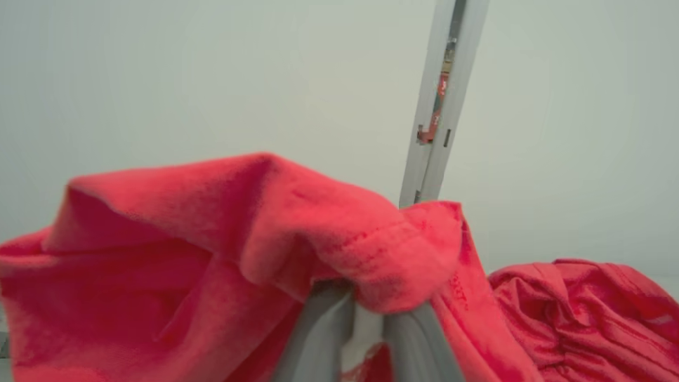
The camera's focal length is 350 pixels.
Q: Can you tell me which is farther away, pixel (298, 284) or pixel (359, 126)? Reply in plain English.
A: Ranking pixel (298, 284) and pixel (359, 126) by depth, the farther comes out as pixel (359, 126).
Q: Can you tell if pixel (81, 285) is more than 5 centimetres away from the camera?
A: yes
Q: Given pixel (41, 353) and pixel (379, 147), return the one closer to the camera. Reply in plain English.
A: From the camera's viewpoint, the closer of pixel (41, 353) and pixel (379, 147) is pixel (41, 353).
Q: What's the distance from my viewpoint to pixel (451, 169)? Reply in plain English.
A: Along the camera's viewing axis, pixel (451, 169) is 69.1 centimetres out.
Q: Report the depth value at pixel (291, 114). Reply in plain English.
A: Seen from the camera, pixel (291, 114) lies at a depth of 63.7 centimetres.
